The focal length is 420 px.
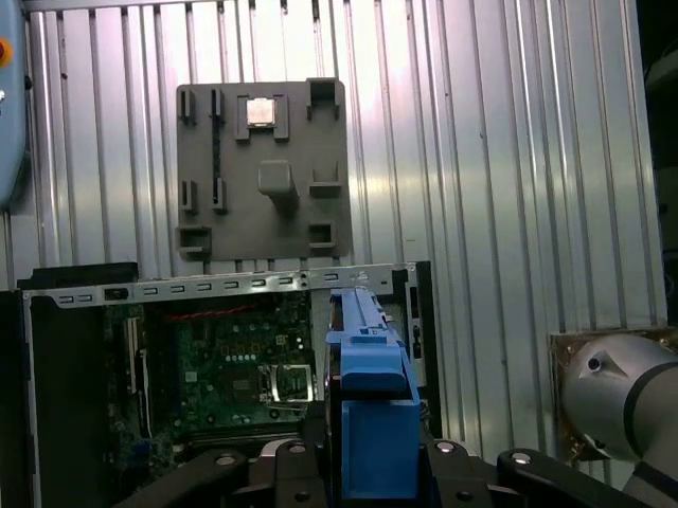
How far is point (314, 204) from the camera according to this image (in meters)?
0.52

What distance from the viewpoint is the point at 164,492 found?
93mm

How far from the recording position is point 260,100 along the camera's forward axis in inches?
19.99

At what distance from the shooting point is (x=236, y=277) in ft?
1.13

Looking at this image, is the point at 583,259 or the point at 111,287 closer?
the point at 111,287

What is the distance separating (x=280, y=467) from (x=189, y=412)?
44.2cm

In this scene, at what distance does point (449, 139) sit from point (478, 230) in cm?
12.2

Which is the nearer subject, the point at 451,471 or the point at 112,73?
the point at 451,471

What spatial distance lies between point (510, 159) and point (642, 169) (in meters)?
0.18

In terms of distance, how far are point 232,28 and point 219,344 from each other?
39.5 centimetres

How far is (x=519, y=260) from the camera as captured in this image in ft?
1.75

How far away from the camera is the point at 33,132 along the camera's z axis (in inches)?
20.33

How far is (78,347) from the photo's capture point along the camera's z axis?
0.42 meters

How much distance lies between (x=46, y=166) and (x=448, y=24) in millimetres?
539

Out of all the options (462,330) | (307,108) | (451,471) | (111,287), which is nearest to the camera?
(451,471)

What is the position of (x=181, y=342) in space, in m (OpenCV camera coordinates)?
(-0.183, 0.099, 0.495)

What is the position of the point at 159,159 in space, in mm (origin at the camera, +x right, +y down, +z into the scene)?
(-220, -124, 520)

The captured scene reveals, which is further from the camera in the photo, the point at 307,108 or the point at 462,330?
the point at 462,330

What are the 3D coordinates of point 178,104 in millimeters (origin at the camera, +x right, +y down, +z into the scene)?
(-190, -186, 501)

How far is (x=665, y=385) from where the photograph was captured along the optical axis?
1.345ft

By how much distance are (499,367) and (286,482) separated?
49.1 cm

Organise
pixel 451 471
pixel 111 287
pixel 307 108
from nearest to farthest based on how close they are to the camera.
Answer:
1. pixel 451 471
2. pixel 111 287
3. pixel 307 108

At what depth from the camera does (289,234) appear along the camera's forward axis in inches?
20.26
